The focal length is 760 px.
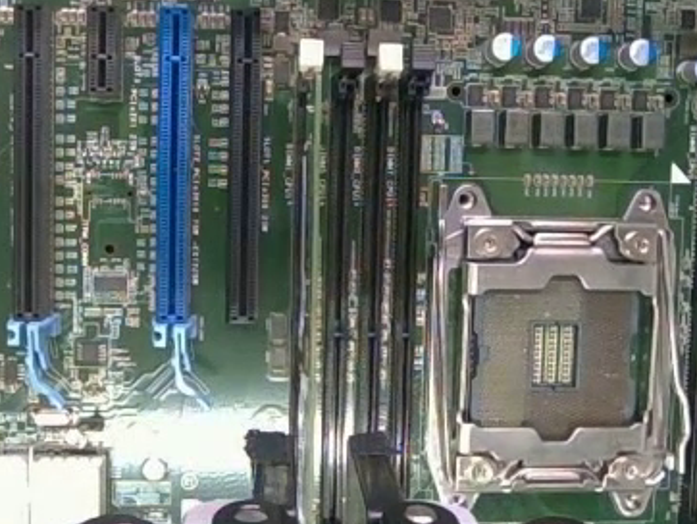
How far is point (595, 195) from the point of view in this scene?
239 mm

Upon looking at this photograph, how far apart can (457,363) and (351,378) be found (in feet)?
0.108

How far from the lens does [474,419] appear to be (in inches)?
9.43

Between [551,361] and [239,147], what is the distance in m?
0.116

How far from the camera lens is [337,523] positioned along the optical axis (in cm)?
23.8

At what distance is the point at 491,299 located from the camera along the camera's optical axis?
236mm

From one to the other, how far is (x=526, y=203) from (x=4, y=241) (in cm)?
15.8

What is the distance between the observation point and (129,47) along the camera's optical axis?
0.217 meters

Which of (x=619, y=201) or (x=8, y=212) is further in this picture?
(x=619, y=201)

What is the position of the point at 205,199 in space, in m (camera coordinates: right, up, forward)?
(-0.043, 0.019, 0.224)

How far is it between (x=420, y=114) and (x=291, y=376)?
3.46 inches

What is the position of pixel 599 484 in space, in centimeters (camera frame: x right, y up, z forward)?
(7.7, -6.8, 24.4)

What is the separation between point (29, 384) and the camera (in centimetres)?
22.4

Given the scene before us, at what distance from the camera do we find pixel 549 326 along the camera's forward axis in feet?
0.786

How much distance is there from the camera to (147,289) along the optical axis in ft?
0.740

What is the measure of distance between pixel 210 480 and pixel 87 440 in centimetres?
4.0

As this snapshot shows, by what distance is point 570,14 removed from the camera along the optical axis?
23.2cm

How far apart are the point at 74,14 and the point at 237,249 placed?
84 mm

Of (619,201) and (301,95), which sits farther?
(619,201)

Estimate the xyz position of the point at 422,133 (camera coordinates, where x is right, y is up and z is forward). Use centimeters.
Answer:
(2.2, 3.9, 23.0)
